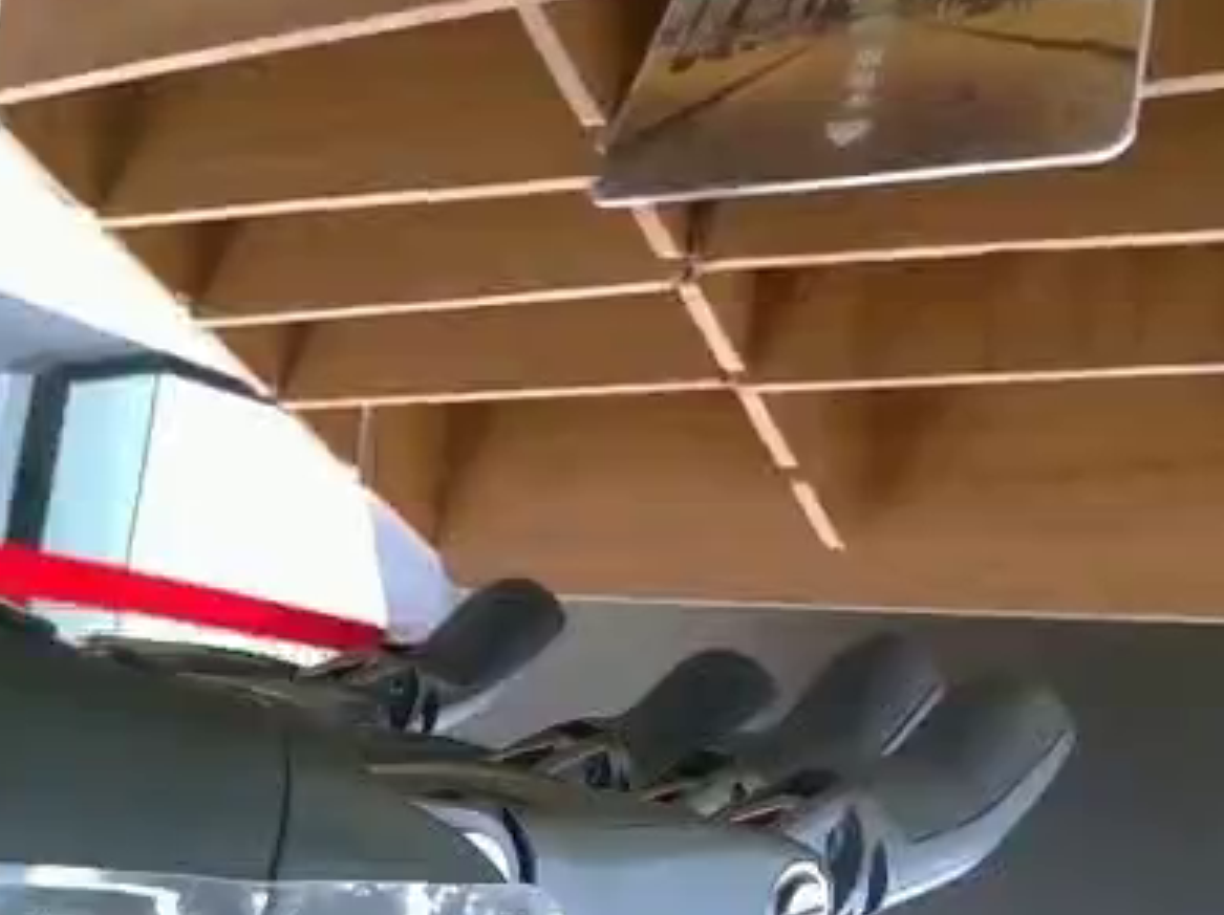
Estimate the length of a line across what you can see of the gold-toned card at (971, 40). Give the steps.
Real span ≈ 5.6 cm
Edge pixels: (636, 73), (1152, 23)
Span in the image = sqrt((1152 - 636)^2 + (73 - 23)^2) = 518 px
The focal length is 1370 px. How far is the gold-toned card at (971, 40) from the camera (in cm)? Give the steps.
Distance from the camera = focal length * real span / span in the image = 1370 * 5.6 / 518 = 14.8 cm
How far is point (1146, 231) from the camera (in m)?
0.176
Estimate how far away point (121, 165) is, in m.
0.234
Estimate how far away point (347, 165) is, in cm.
21.5
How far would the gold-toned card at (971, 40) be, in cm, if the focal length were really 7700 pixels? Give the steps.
Distance from the camera = focal length * real span / span in the image = 7700 * 5.6 / 518 = 83.2 cm
